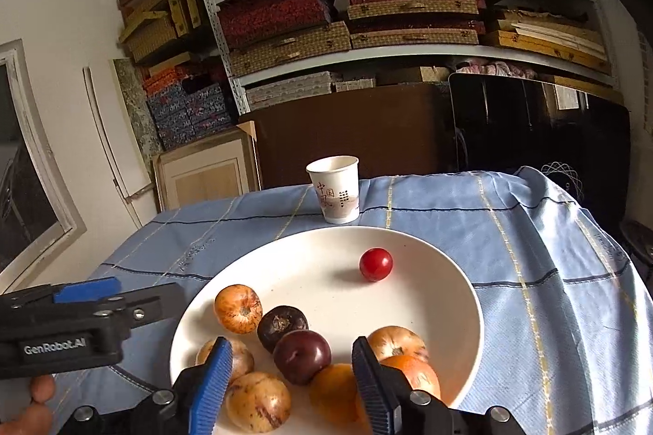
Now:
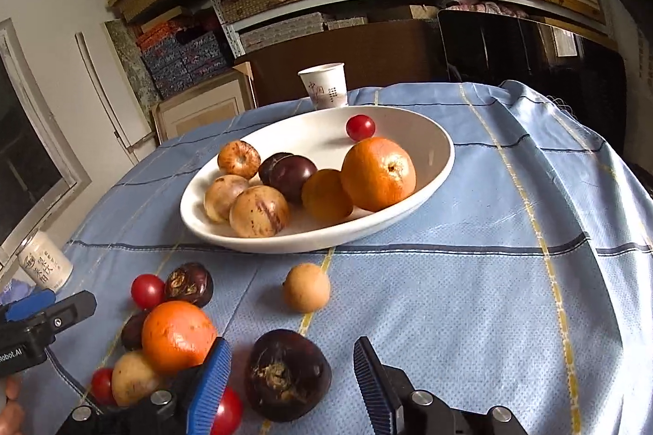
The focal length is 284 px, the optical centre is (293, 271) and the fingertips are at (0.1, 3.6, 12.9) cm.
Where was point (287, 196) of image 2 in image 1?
[291, 382]
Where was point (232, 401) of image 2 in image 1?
out of view
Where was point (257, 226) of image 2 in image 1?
[256, 428]
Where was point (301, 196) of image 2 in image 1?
[308, 389]
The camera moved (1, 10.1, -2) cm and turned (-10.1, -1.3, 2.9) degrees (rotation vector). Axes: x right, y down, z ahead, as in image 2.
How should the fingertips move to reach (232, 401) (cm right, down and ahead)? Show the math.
Match in image 1: out of view, so can't triangulate
Estimated depth: about 12.5 cm
Right of the camera: about -3.0 cm
Down from the camera: about 6.3 cm
Offset = (right, down, depth) - fingertips = (-3.0, 6.3, 12.5) - (0.1, 3.6, 12.9) = (-3.1, 2.7, -0.4) cm
Between the fingers? no
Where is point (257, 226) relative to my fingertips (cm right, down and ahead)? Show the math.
Match in image 1: (256, 428)
Lens distortion: too large to triangulate
Estimated depth: about 19.4 cm
Right of the camera = (x - centre x) * depth / focal length = (257 - 293) * 19.4 / 284 = -2.5 cm
Down from the camera = (y - centre y) * depth / focal length = (226 - 271) * 19.4 / 284 = -3.1 cm
Offset = (right, down, depth) - fingertips = (-2.5, -3.1, 19.4) - (0.1, 3.6, 12.9) = (-2.6, -6.7, 6.5) cm
Between the fingers? no
